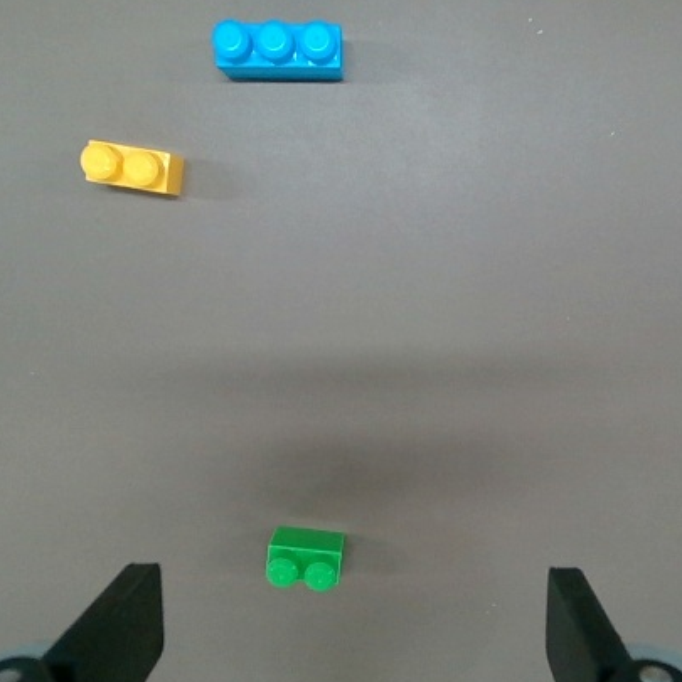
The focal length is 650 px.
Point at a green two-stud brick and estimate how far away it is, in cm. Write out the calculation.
Pixel: (305, 554)
Edges: (269, 555), (341, 562)
Span in pixels = √((341 − 269)² + (562 − 555)²) = 72 px
Physical span ≈ 6.2 cm
Depth = focal length × physical span ÷ span in pixels = 650 × 6.2 ÷ 72 = 56.0 cm
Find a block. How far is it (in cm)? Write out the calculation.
Pixel: (271, 49)
Edges: (214, 49), (341, 49)
Span in pixels = 341 − 214 = 127 px
Physical span ≈ 9.2 cm
Depth = focal length × physical span ÷ span in pixels = 650 × 9.2 ÷ 127 = 47.1 cm
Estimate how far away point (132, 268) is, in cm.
54.7
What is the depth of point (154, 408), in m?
0.568
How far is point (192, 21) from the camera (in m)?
0.516
